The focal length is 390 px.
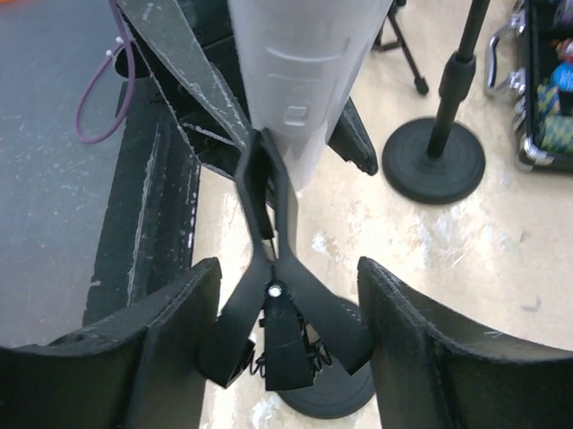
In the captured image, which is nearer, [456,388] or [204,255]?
[456,388]

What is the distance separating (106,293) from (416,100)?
1.389ft

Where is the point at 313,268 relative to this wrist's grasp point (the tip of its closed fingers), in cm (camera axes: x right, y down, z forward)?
(2.8, 2.8, 25.4)

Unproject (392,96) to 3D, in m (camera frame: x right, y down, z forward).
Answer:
(0.132, -0.148, 0.484)

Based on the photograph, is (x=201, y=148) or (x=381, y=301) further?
(x=201, y=148)

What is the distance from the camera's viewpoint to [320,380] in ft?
1.14

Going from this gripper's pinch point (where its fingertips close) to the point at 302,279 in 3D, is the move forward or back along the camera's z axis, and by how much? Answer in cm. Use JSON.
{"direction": "back", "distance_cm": 3.7}

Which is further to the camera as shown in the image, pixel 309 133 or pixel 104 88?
pixel 104 88

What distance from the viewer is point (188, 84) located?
15.5 cm

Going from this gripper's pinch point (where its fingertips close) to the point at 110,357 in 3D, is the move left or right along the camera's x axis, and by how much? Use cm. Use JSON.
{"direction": "left", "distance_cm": 2.8}

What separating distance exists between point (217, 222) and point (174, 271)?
72mm

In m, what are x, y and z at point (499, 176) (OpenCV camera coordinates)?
(0.229, -0.041, 0.414)

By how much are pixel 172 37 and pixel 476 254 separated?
344 mm

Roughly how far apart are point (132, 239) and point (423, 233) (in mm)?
320

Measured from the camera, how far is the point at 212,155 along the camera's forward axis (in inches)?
7.65

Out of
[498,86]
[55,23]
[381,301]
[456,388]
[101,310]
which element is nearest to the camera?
[456,388]

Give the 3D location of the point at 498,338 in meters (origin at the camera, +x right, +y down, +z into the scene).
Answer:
(0.042, 0.024, 0.075)

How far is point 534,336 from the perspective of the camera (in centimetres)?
34.0

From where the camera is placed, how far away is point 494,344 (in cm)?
6.8

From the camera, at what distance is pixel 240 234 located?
0.43 metres

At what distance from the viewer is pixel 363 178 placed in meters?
0.44

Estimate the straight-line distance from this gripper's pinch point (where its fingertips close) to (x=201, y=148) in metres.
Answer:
0.09

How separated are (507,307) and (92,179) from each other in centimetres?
48.8

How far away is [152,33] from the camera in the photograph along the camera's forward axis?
153 mm

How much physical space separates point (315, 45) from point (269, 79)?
0.02m

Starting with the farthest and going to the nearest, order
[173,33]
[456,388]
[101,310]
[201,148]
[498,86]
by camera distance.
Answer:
[498,86], [101,310], [201,148], [173,33], [456,388]

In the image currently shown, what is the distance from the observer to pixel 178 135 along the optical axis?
50.7cm
